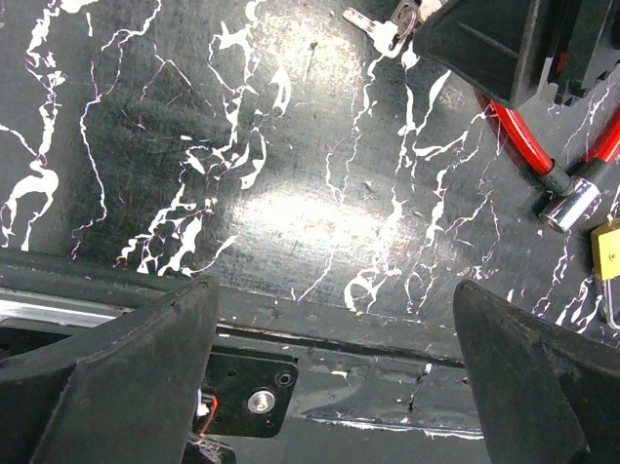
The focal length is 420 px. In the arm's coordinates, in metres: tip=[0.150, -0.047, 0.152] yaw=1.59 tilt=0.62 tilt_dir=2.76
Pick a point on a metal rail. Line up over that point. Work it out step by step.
Metal rail: at (52, 303)
Spot straight below the gripper: (280, 201)
Offset right in the picture ~ -0.147 m
Offset up in the picture ~ -0.057 m
Picture right, in the arm's axes = (cos(yaw), sin(yaw)) = (cos(1.59), sin(1.59)) = (-0.019, 1.000)
Picture up, in the arm's axes = (-sin(yaw), cos(yaw)) = (-1.000, -0.019)
Move = offset right * picture right + offset up * picture up = -0.147 * (-0.019, 1.000) + (-0.057) * (-1.000, -0.019) = (0.060, -0.146) m
Target = tip + move = (0.150, -0.047) + (0.060, -0.146) = (0.210, -0.193) m
Distance to move = sqrt(0.060**2 + (-0.146)**2) = 0.158 m
Lined up to begin with (within 0.02 m)? 0.158 >= 0.02, so no
